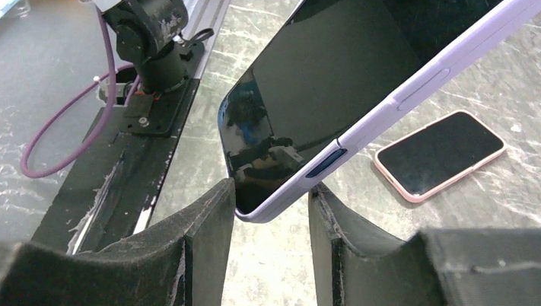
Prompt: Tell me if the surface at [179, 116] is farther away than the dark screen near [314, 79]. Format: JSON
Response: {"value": true}

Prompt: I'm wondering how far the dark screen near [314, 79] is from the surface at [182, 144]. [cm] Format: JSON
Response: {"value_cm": 33.4}

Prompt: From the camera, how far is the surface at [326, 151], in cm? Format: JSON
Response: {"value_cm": 10.9}

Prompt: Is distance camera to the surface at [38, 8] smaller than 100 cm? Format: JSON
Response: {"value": true}

